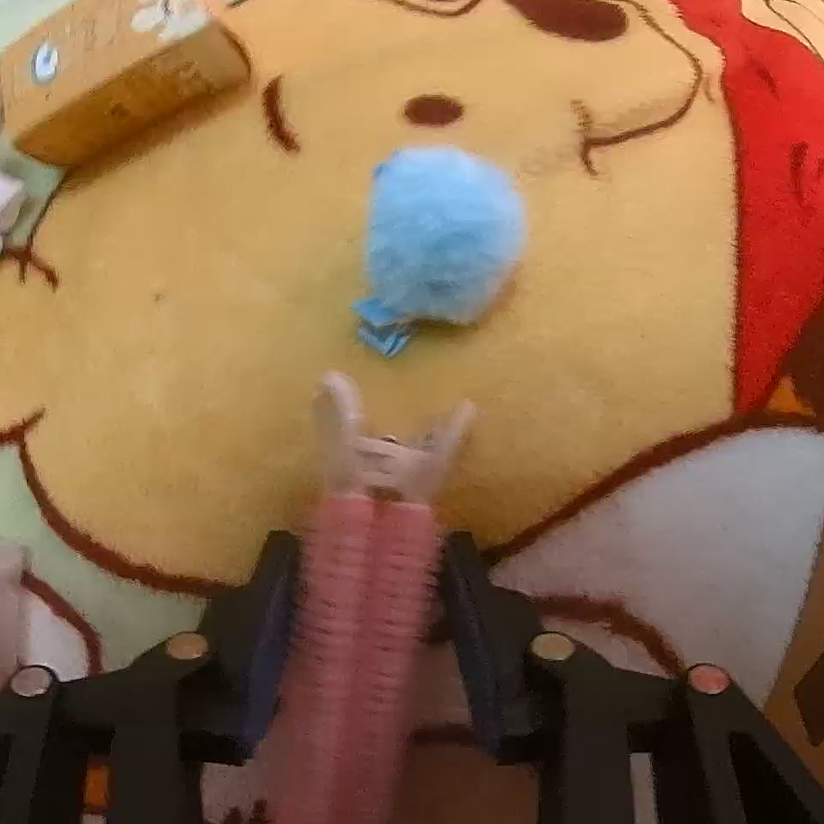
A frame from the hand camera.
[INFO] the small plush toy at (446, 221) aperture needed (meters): 0.033
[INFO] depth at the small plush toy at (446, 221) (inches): 4.2
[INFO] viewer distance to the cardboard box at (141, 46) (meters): 0.122
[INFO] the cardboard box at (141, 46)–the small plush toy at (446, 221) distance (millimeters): 110
